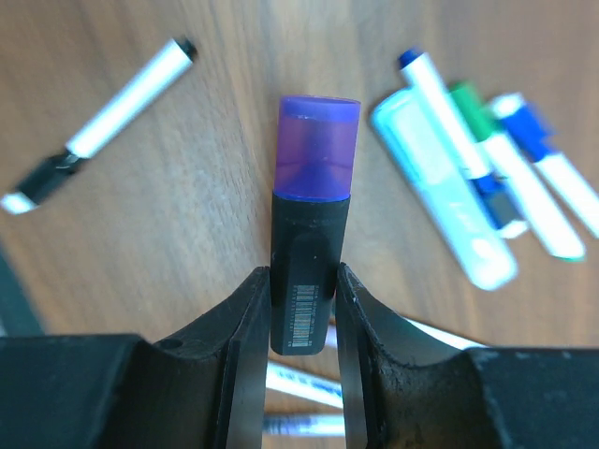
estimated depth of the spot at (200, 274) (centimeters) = 20
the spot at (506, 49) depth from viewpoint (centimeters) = 18
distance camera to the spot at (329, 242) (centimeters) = 13
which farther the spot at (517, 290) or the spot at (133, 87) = spot at (517, 290)
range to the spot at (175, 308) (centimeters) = 20
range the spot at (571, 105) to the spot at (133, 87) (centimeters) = 21
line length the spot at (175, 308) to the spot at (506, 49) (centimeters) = 22
